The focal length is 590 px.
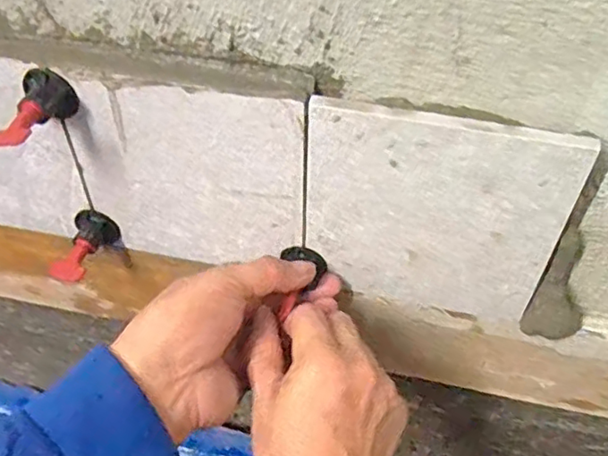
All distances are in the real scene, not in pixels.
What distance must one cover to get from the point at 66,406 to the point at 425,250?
0.723ft

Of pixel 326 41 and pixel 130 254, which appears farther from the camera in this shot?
pixel 130 254

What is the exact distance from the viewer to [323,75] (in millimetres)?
319

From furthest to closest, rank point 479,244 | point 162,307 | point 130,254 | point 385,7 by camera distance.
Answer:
point 130,254
point 479,244
point 162,307
point 385,7

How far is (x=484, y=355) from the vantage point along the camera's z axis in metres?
0.44

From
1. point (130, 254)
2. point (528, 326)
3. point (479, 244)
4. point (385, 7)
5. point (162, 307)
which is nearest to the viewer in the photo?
point (385, 7)

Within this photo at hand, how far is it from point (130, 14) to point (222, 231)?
14.8cm

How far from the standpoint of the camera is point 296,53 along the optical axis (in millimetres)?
313

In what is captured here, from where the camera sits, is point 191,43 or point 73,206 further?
point 73,206

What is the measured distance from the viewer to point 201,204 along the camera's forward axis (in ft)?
1.27

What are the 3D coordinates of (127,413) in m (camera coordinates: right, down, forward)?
(-0.085, 0.090, 0.288)

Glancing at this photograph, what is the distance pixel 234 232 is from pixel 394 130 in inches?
5.53

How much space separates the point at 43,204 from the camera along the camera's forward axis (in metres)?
0.43

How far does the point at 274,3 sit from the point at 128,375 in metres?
0.20

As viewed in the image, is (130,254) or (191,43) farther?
(130,254)

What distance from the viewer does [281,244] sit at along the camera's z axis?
0.40 m

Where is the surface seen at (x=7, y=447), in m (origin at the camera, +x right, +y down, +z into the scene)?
(-0.136, 0.101, 0.274)

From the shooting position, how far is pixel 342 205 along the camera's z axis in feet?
1.18

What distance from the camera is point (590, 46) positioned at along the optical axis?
274 mm

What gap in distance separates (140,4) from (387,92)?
139 millimetres

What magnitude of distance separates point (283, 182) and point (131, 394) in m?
0.15

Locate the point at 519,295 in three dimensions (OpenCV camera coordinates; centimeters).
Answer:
(14.0, 4.4, 37.9)

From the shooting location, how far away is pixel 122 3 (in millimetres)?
317
